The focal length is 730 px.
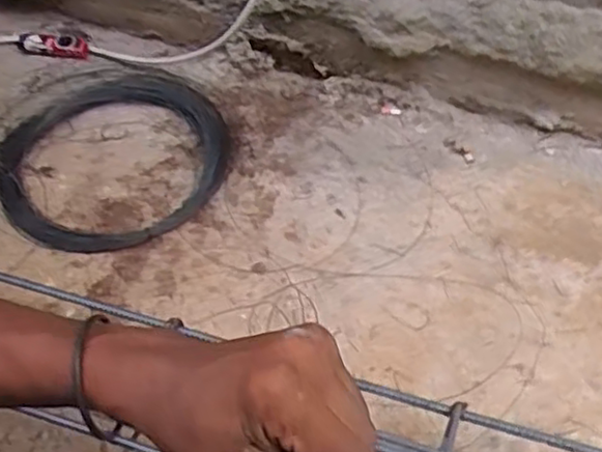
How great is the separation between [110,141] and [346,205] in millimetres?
382

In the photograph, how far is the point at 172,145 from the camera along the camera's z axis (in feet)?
3.568

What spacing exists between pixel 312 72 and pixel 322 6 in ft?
0.428

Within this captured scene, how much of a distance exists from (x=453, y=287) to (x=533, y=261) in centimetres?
11.4

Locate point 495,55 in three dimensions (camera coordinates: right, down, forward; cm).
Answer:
(26.0, -22.8, 97.2)

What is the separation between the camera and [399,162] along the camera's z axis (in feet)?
3.415

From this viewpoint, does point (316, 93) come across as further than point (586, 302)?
Yes

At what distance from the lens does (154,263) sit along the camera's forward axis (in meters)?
0.949

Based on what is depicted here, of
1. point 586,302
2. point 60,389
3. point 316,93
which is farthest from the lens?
point 316,93

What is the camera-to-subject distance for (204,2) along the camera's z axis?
45.09 inches

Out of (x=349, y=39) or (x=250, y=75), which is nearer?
(x=349, y=39)

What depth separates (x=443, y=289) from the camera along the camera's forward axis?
0.892 metres

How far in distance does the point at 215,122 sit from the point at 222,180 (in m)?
0.137

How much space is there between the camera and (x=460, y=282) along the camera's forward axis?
0.900m

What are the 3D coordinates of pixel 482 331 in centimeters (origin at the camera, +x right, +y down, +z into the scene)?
(21.5, 12.5, 86.2)

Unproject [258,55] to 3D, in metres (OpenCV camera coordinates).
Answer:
(-0.067, -0.269, 1.151)

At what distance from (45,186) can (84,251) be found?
0.521ft

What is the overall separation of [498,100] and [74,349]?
2.751 feet

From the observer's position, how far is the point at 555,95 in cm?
99.8

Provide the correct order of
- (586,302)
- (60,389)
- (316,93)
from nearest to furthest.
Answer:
1. (60,389)
2. (586,302)
3. (316,93)

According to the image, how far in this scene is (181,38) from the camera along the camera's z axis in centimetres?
122.9

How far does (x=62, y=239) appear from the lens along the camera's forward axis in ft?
3.105

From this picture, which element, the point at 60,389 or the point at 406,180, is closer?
the point at 60,389
